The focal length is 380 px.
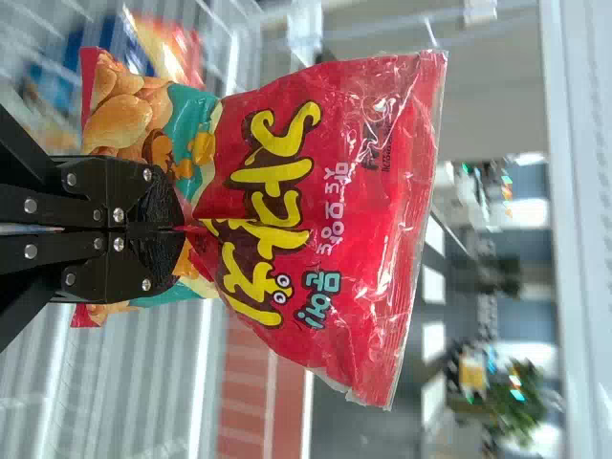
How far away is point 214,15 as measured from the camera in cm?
46.9

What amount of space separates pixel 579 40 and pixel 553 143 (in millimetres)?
87

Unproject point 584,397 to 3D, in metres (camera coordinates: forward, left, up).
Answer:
(0.256, -0.188, -0.117)

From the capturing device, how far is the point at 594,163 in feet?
0.913

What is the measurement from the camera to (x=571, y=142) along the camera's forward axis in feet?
0.943

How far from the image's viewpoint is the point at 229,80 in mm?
482

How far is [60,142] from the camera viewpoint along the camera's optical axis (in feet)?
1.290

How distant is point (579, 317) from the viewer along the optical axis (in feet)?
0.870

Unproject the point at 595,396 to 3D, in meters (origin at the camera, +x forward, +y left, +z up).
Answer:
(0.253, -0.193, -0.115)

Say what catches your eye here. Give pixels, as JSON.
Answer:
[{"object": "red bag", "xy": [296, 181]}]

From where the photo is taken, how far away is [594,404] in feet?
0.830

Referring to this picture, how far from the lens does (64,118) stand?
1.313 feet
